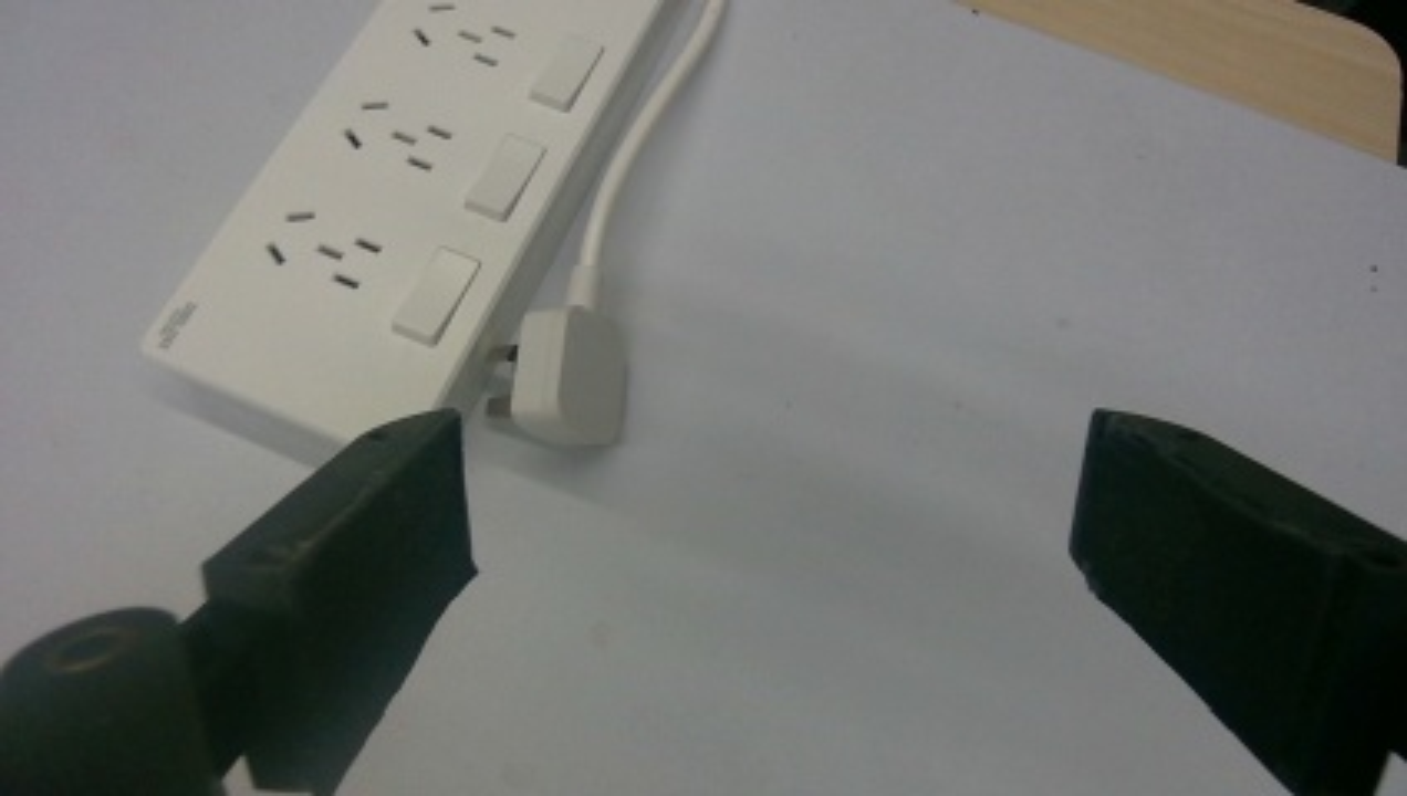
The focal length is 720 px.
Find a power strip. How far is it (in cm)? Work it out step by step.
Pixel: (343, 306)
Edges: (309, 107), (543, 271)
Size in the image = √((543 - 309)² + (271 - 107)²) = 286 px
Physical size ≈ 9.0 cm
Depth = focal length · physical size / size in the image = 720 · 9.0 / 286 = 22.7 cm
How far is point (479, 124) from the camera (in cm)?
22.8
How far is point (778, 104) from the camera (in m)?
0.266
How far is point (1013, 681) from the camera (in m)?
0.211
